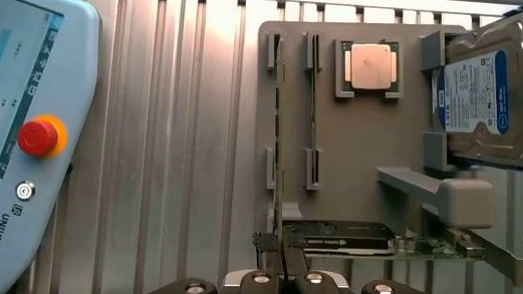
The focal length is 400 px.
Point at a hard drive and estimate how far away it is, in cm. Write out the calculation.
Position in the image: (501, 99)
Edges: (500, 20), (506, 167)
Span in pixels = √((506 − 500)² + (167 − 20)²) = 147 px
True span ≈ 10.2 cm
Depth = focal length × true span / span in pixels = 400 × 10.2 / 147 = 27.8 cm
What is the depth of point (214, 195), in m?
0.380
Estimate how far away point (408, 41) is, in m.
0.390
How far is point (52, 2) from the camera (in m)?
0.351
